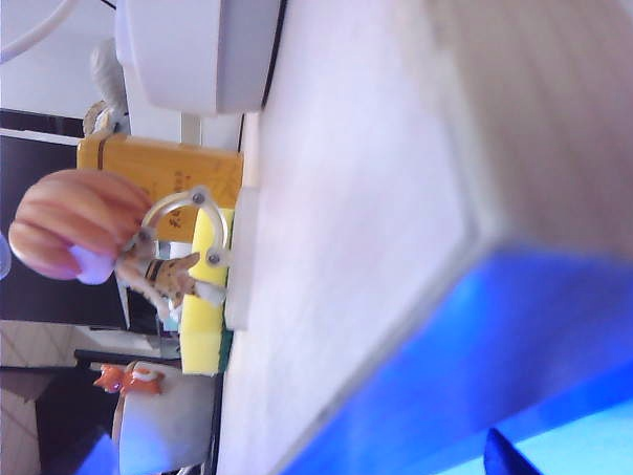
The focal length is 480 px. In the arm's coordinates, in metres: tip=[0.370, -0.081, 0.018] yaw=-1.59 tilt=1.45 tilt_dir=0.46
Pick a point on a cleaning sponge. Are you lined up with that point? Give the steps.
Cleaning sponge: at (204, 314)
Spot straight below the gripper: (296, 435)
Gap right in the picture ≈ -0.194 m
Gap up in the picture ≈ 0.098 m
Picture right, in the arm's axes = (cos(yaw), sin(yaw)) = (cos(-1.59), sin(-1.59)) = (-0.019, -1.000)
Picture up, in the arm's axes = (-sin(yaw), cos(yaw)) = (1.000, -0.019)
Move = gap right · picture right + gap up · picture up = -0.194 · (-0.019, -1.000) + 0.098 · (1.000, -0.019) = (0.102, 0.192) m
Target = tip + move = (0.370, -0.081) + (0.102, 0.192) = (0.472, 0.111) m
Distance to move = √(0.102² + 0.192²) = 0.217 m
Lined up (within 0.02 m)? 0.217 ≥ 0.02, so no
